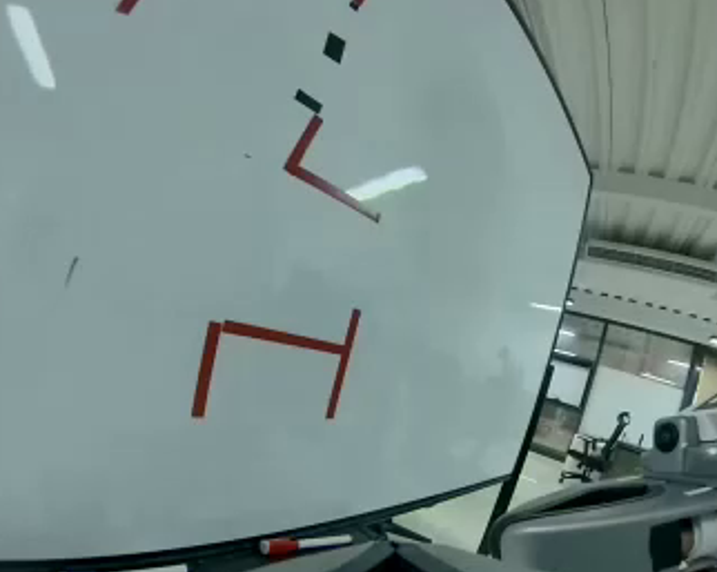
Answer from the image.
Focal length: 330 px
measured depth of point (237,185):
0.27 meters
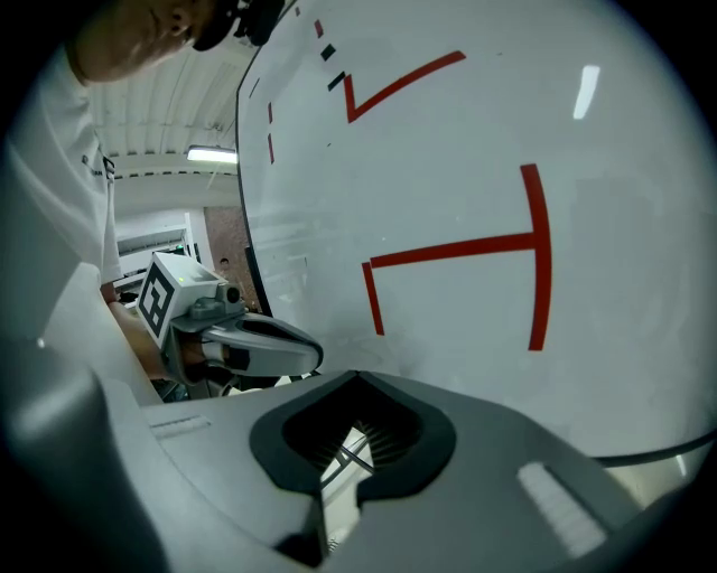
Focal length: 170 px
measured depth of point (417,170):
0.11 meters
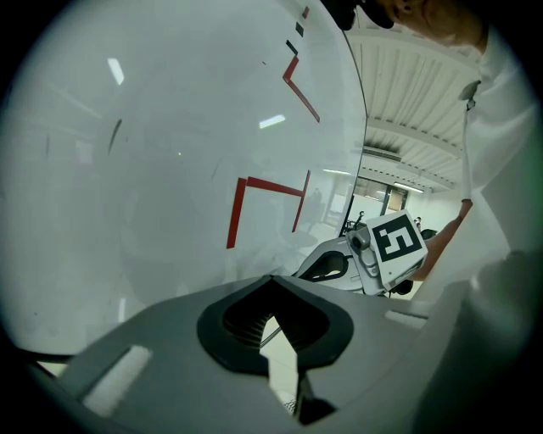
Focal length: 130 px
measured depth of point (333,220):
0.50 meters
